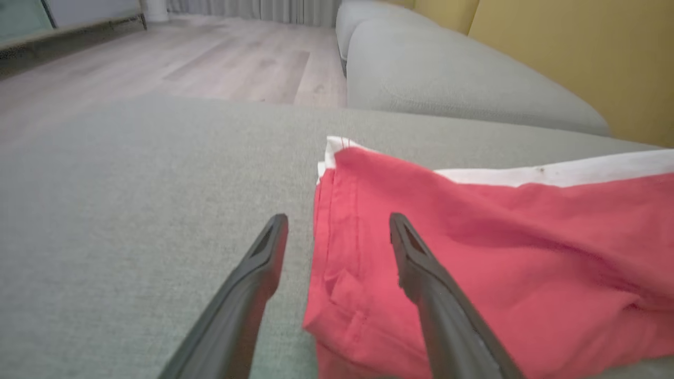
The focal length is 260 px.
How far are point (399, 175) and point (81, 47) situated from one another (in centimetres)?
252.6

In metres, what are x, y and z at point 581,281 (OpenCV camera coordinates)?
(0.127, 0.042, 0.129)

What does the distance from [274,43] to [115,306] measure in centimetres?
246.9

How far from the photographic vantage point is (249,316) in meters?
0.068

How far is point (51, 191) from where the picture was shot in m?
0.179

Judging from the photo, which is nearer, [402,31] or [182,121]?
[182,121]

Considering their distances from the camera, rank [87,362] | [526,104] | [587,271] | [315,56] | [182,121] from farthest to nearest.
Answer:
[315,56], [526,104], [182,121], [587,271], [87,362]

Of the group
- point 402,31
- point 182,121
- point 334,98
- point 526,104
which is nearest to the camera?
point 182,121

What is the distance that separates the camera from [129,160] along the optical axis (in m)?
0.210

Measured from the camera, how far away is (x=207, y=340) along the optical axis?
5.6cm

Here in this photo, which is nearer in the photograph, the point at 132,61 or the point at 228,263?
the point at 228,263

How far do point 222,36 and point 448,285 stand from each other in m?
2.737

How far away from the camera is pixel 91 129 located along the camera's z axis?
0.251 meters

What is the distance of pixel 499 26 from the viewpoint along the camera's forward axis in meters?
1.063

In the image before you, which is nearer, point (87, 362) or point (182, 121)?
point (87, 362)

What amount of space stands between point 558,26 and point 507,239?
1036 mm

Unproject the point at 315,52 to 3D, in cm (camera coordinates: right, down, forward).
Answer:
(-17.2, -119.6, 205.0)

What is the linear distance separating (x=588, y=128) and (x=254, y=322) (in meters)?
0.749

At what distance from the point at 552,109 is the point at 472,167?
468 mm

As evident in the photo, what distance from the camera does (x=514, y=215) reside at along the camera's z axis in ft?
0.468

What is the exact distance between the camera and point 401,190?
17.6 cm

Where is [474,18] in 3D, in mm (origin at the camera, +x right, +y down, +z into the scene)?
(699, -932, 1274)

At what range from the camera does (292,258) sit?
15.0 cm
